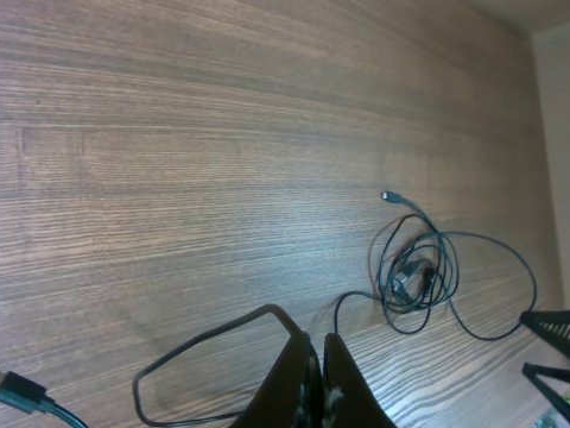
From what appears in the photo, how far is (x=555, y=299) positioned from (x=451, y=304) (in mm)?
404

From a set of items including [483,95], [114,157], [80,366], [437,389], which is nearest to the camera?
[80,366]

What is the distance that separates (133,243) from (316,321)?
0.20m

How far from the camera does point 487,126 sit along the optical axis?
26.33 inches

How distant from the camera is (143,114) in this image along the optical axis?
1.090ft

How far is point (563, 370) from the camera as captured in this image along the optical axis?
1.352 ft

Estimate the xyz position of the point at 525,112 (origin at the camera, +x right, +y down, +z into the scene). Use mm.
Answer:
(510, -216, 770)

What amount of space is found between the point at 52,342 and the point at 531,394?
784 mm

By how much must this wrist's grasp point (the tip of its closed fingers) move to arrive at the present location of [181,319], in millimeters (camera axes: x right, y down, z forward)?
(-95, 55, 239)

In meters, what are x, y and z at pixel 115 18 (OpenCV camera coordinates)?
(-0.138, -0.160, 0.327)

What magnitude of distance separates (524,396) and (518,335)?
11.0cm

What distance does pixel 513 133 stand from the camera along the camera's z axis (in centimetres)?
72.7

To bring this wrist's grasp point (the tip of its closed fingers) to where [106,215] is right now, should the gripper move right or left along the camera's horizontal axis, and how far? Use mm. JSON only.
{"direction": "left", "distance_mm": 145}

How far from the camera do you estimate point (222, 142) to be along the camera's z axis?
371 mm

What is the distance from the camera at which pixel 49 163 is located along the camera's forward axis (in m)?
0.29

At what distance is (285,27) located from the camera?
0.42 metres

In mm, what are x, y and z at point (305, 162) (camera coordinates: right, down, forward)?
(24, -57, 424)

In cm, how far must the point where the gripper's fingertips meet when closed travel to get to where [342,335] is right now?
35.8

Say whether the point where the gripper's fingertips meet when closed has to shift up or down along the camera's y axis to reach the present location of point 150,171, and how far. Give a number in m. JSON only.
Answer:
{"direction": "up", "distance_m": 0.069}

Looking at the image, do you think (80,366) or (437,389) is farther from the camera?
(437,389)

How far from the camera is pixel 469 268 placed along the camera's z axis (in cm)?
59.2

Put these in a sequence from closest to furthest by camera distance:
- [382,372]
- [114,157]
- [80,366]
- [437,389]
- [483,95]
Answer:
1. [80,366]
2. [114,157]
3. [382,372]
4. [437,389]
5. [483,95]

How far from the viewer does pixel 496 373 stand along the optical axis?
0.61 metres

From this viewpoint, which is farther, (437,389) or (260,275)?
(437,389)

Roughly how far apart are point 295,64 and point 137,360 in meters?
0.33

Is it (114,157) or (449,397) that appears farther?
(449,397)

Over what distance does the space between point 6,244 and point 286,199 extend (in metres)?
0.23
